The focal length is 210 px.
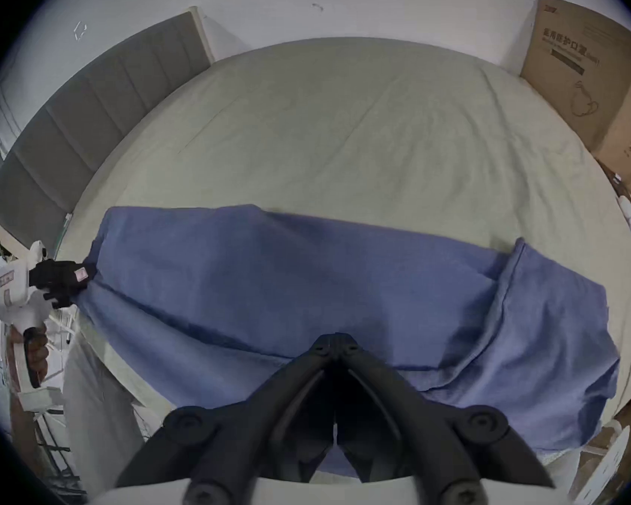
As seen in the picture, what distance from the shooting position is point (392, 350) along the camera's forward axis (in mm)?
120

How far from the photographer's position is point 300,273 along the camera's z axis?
14.9 centimetres

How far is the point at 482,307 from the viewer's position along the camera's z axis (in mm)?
118

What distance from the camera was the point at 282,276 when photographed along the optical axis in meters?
0.149

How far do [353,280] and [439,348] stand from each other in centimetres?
7.6

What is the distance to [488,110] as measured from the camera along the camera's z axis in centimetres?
22.5

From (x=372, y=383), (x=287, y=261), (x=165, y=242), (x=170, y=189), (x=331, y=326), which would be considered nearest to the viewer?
(x=372, y=383)

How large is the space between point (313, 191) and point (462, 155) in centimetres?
17.4

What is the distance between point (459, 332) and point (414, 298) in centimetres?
4.2

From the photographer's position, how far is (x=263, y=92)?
320 millimetres

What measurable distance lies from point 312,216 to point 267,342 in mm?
105

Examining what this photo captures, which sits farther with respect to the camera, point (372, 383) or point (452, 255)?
point (452, 255)

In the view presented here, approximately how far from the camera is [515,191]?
0.154 m

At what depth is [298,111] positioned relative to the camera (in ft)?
0.853

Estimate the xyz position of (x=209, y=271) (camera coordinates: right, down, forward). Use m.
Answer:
(-0.086, 0.016, 0.160)

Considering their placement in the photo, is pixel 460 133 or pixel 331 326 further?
pixel 460 133

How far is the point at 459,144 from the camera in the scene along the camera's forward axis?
0.192m

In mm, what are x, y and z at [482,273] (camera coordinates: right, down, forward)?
(128, 17, 130)

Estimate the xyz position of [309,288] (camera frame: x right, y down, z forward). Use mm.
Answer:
(-4, 24, 143)

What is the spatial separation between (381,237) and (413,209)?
4.3cm

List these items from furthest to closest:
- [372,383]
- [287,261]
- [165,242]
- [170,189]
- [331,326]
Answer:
[170,189], [165,242], [287,261], [331,326], [372,383]

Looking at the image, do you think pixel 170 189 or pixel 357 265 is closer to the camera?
pixel 357 265

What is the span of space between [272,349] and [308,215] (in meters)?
0.109
